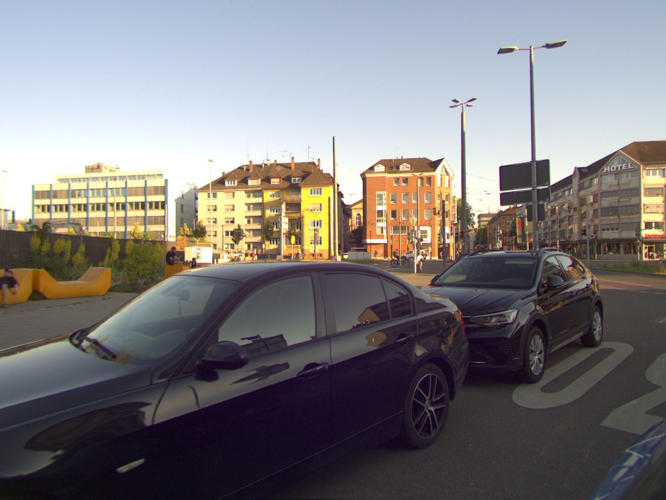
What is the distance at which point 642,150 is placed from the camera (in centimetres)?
7967

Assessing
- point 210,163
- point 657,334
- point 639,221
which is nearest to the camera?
point 657,334

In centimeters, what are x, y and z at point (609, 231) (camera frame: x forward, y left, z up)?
(8154, -5200, 339)

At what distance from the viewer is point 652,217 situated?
3029 inches

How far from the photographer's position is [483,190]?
121ft

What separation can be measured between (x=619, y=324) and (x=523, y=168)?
9.08 meters

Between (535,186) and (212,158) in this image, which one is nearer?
(535,186)

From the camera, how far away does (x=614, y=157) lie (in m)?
80.6

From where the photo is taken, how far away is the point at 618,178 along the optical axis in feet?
264

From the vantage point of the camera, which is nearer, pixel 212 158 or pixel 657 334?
pixel 657 334

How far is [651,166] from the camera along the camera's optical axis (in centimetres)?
7938

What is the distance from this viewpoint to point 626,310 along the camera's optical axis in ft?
34.1

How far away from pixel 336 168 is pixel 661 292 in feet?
76.6

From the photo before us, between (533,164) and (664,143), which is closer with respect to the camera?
(533,164)

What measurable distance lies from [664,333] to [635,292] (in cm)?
918

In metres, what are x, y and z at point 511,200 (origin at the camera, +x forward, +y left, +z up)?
(16.41, -6.86, 1.85)

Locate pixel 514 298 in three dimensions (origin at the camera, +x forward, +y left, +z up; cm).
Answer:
(485, -205, -53)

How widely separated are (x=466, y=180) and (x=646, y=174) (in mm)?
59371

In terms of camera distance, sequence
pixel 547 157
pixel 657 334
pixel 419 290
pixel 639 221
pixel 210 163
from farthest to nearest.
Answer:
pixel 639 221
pixel 210 163
pixel 547 157
pixel 657 334
pixel 419 290

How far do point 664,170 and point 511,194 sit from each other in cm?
8170

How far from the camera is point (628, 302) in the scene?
12.2m

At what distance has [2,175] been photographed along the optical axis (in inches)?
1653

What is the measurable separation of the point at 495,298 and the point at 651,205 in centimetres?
9044
